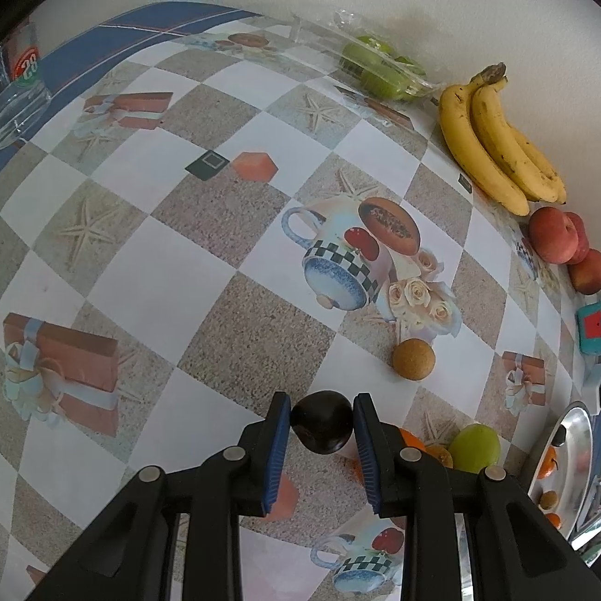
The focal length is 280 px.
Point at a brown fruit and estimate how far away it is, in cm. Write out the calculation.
Pixel: (414, 359)
Edges: (413, 338), (413, 380)
Size in the image = 380 - 338 = 42 px
True size: about 2.5 cm
Depth = focal length * true size / size in the image = 280 * 2.5 / 42 = 16.7 cm
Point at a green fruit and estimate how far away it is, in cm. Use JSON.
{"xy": [474, 449], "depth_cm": 15.1}
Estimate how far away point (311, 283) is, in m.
0.165
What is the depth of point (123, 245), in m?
0.130
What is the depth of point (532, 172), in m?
0.213
